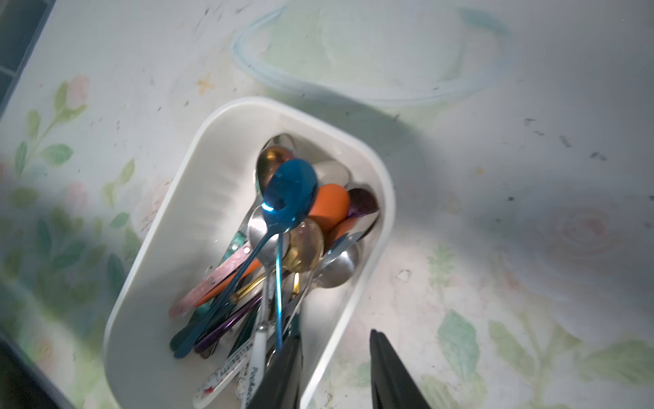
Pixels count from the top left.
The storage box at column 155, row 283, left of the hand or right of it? left
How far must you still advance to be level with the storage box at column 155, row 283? about 8.8 cm
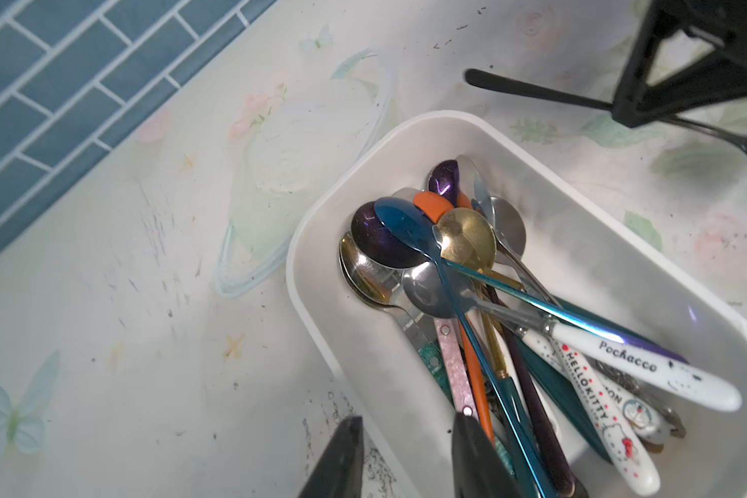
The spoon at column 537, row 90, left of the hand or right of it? right
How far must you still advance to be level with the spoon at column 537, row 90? about 24.6 cm
